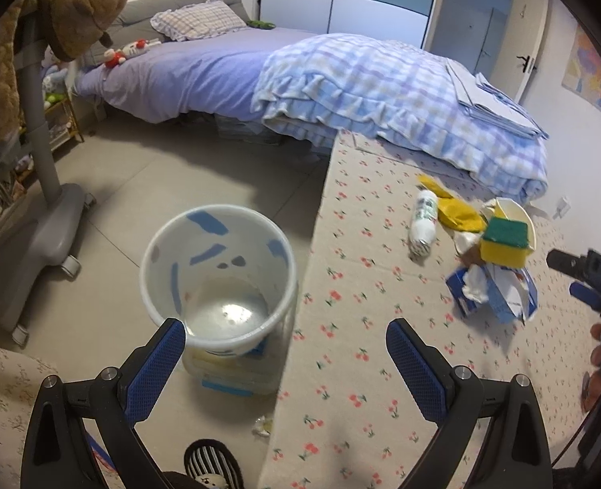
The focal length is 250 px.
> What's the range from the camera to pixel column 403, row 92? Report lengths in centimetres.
39.9
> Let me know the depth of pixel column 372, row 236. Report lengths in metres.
0.317
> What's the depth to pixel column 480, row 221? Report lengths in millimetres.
366
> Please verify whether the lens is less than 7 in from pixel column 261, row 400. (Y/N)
N.
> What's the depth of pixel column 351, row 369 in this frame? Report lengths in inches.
8.5
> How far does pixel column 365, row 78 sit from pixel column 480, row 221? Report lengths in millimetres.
361
